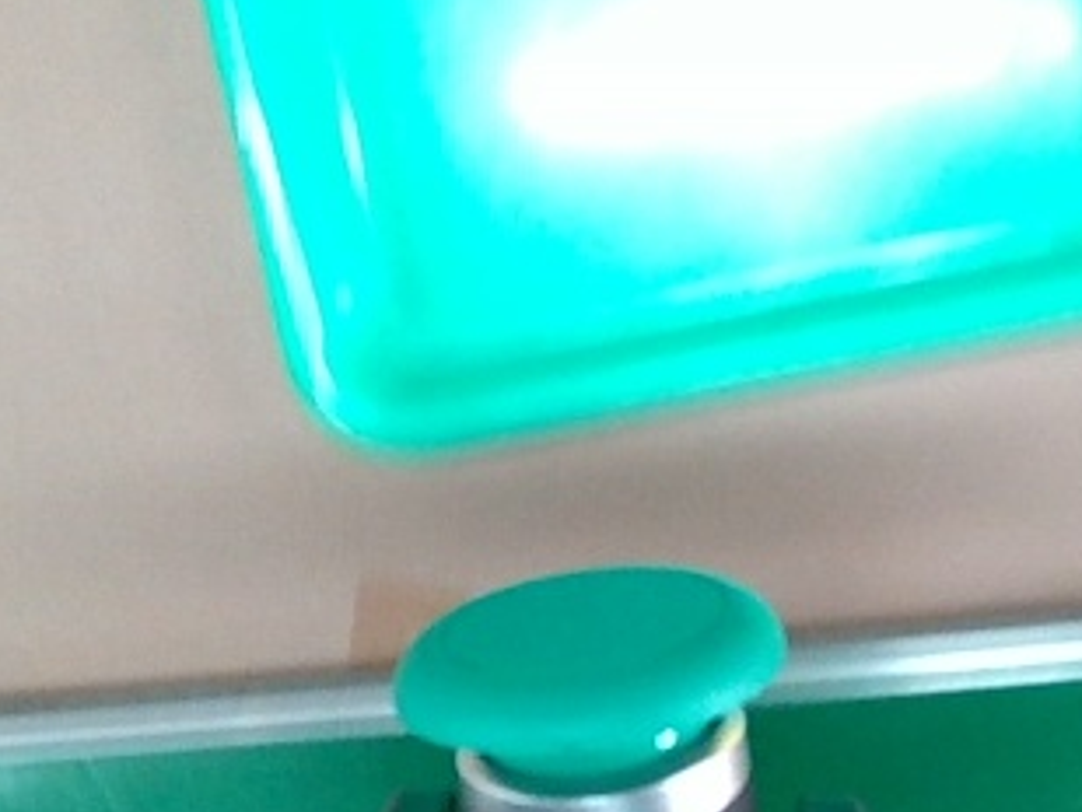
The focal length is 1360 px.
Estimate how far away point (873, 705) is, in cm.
28.2
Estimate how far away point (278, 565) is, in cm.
35.3
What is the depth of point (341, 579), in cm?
35.3
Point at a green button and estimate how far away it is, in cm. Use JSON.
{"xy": [586, 677], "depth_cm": 13.0}
